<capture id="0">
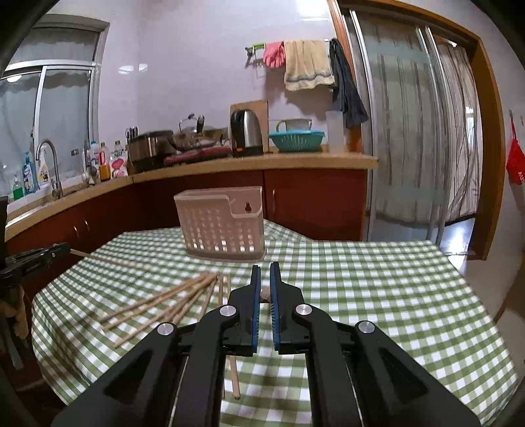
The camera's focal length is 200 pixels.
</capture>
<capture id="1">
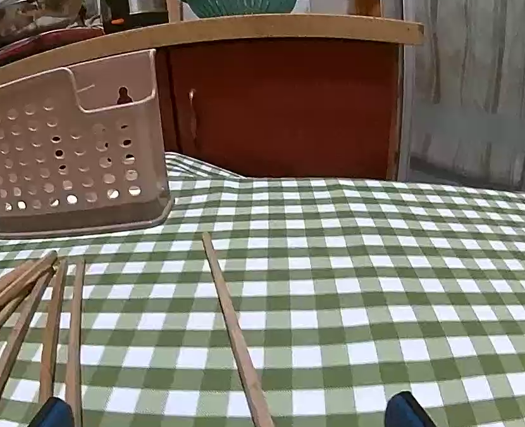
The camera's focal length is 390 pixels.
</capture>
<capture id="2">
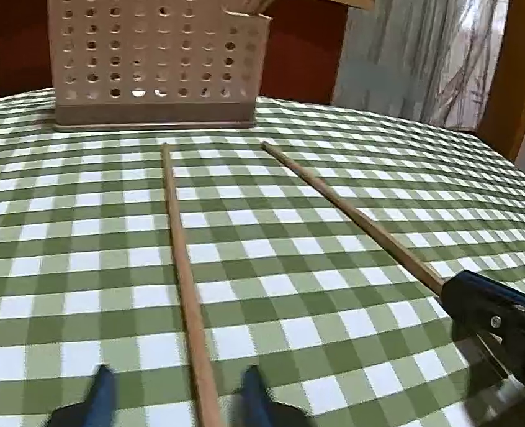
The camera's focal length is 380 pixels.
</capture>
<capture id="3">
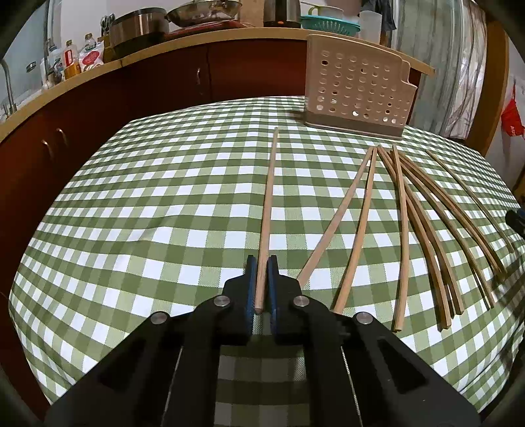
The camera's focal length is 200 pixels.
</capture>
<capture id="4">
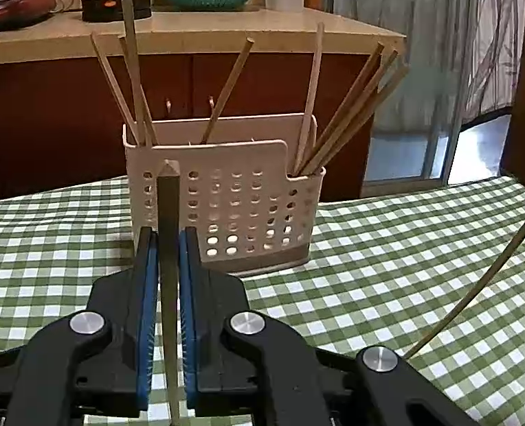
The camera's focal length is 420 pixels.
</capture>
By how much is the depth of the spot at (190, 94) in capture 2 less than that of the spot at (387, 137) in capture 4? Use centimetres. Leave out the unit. 154.0
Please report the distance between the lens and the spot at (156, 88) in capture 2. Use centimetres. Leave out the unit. 30.2
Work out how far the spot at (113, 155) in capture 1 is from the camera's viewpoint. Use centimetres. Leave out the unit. 29.2
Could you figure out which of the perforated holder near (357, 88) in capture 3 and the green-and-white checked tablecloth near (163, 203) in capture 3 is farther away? perforated holder
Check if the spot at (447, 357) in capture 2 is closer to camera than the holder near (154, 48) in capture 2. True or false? True
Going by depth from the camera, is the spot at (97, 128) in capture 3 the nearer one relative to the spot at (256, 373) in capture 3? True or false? False
